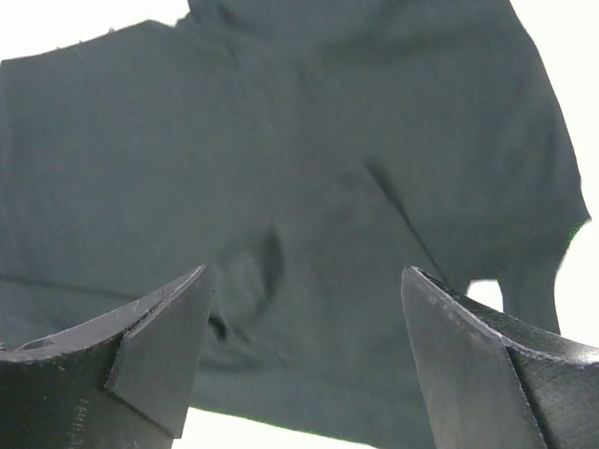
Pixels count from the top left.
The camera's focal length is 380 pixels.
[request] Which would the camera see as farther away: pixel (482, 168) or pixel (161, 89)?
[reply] Pixel (161, 89).
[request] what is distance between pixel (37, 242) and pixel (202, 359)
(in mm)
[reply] 235 millimeters.
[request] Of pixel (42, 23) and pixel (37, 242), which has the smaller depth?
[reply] Pixel (42, 23).
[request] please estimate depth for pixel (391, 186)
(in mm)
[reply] 264 millimeters.
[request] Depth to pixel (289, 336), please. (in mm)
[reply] 325 millimeters.
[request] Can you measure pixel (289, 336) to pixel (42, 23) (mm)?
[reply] 365 millimeters.
